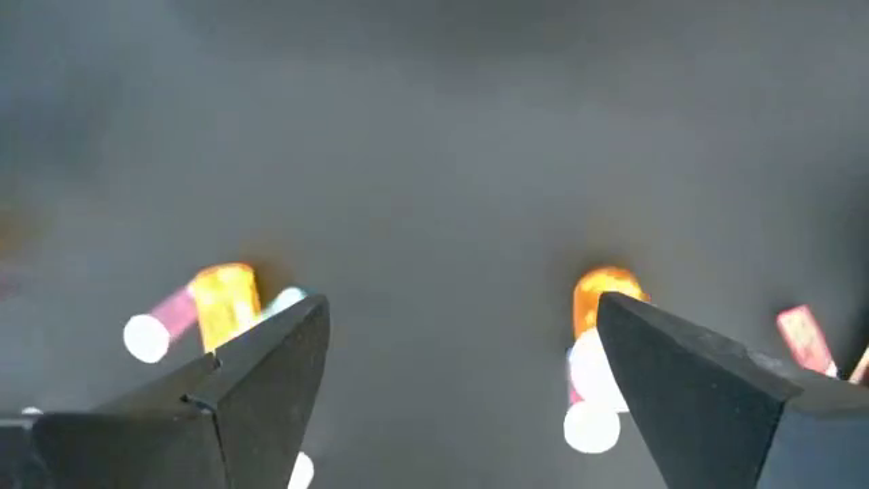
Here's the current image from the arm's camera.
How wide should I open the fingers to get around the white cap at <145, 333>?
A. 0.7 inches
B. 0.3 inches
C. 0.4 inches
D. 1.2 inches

D

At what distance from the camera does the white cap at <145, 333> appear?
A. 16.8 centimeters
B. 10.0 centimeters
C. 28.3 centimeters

C

